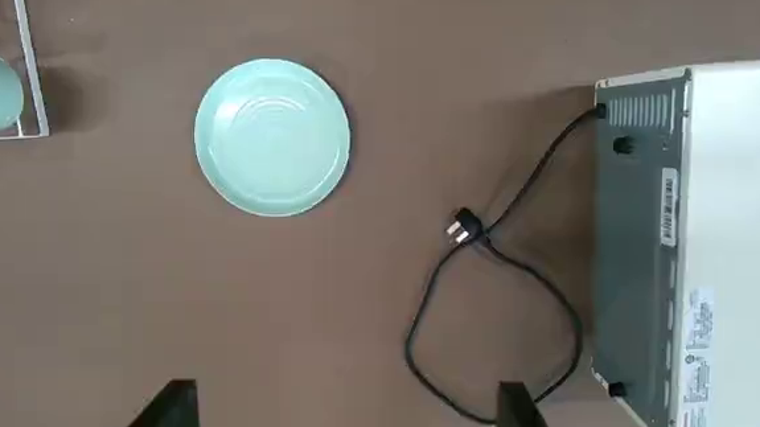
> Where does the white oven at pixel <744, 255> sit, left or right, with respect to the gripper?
right
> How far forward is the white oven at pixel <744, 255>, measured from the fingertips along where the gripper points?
approx. 28.9 cm
